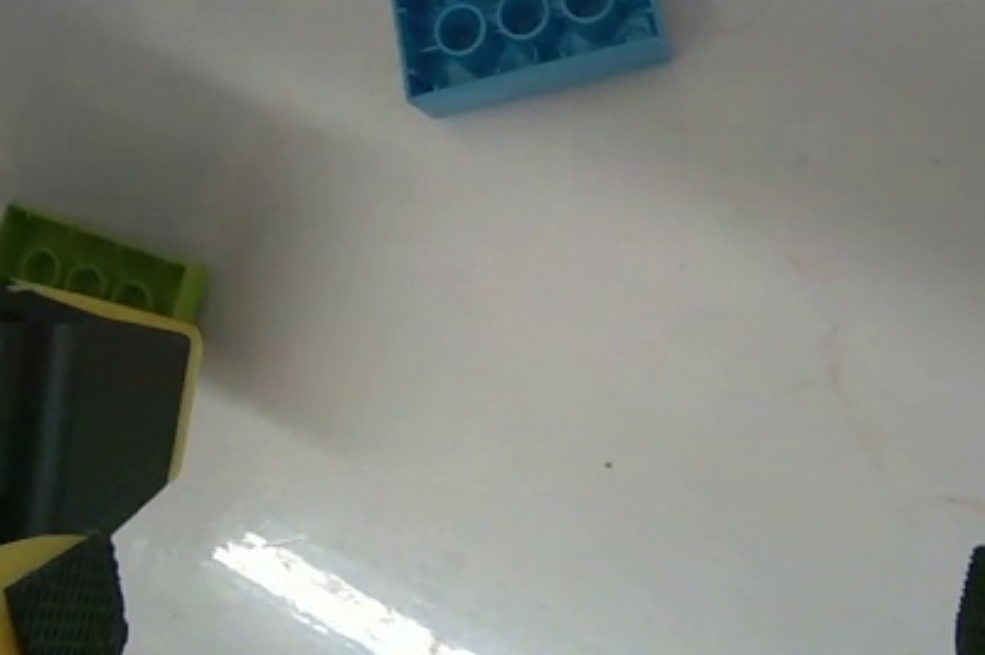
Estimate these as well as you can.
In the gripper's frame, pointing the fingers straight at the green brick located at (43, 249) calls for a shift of 14.0 cm left and 5.2 cm down.
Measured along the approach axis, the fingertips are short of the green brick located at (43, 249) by 17.2 cm.
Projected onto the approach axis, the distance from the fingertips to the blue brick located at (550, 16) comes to 16.3 cm.
